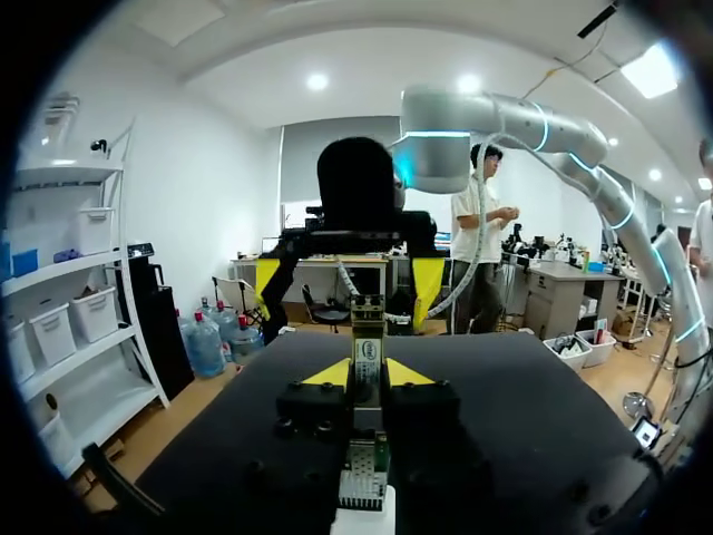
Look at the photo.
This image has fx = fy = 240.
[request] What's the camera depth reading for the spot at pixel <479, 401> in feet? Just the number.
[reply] 1.0
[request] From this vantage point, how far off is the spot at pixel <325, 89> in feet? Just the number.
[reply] 6.1
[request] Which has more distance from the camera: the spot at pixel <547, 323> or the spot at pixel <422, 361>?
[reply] spot at pixel <547, 323>
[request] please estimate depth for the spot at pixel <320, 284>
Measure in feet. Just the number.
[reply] 9.9
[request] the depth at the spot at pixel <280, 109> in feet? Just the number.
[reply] 7.1
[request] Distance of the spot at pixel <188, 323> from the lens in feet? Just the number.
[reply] 4.3
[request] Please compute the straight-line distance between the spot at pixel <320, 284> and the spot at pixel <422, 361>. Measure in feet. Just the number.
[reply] 8.7
